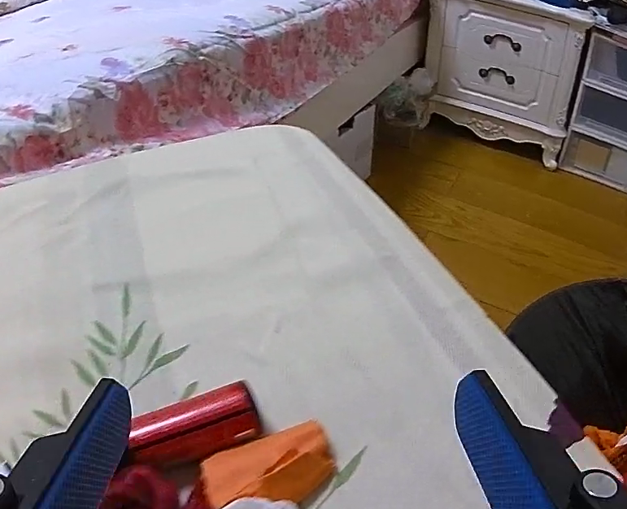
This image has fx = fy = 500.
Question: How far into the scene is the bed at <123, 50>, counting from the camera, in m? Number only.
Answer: 0.643

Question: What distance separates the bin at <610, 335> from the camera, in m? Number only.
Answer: 0.356

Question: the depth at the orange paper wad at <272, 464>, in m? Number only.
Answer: 0.168

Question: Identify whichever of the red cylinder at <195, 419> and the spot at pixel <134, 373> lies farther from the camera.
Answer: spot at pixel <134, 373>

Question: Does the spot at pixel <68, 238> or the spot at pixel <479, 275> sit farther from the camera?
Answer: spot at pixel <479, 275>

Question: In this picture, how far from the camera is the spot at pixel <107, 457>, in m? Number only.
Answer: 0.092

